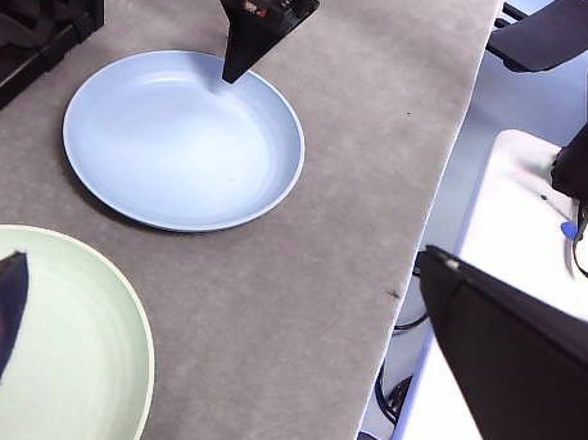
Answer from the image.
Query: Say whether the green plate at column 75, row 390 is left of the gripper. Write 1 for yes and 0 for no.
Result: 1
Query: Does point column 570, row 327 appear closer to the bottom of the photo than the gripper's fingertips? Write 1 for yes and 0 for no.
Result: 1.
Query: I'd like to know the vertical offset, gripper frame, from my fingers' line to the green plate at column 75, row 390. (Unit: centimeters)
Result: I'd say 19.2cm down.
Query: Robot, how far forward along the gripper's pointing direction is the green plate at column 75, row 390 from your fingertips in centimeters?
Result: Estimated 17.1cm.
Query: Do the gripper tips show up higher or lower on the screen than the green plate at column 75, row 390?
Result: In the picture, the gripper tips appear higher than the green plate at column 75, row 390.
